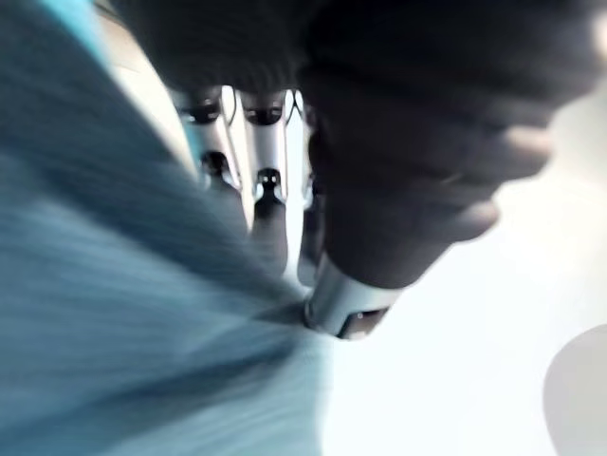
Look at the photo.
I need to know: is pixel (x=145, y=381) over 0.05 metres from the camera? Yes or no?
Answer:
yes
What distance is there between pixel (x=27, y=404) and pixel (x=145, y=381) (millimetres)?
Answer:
They're about 25 millimetres apart.
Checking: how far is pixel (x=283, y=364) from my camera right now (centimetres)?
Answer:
Looks like 9.4 centimetres.
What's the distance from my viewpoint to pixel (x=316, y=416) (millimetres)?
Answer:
Depth: 113 millimetres.
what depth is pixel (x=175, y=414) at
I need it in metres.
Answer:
Depth: 0.075 metres.
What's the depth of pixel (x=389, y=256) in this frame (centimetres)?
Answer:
Maybe 6.5 centimetres.
